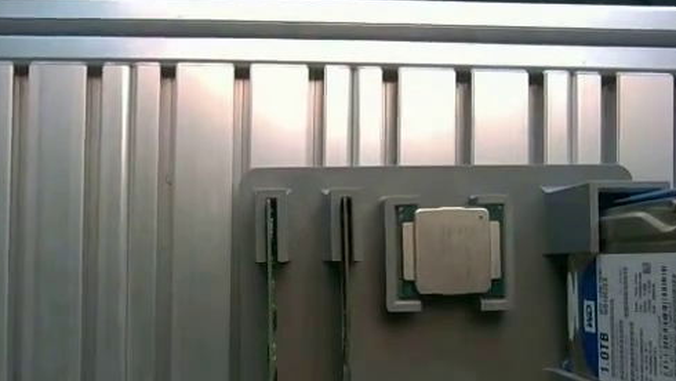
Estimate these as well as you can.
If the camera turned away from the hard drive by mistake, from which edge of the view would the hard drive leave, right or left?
right

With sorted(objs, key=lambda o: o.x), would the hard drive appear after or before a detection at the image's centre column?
after

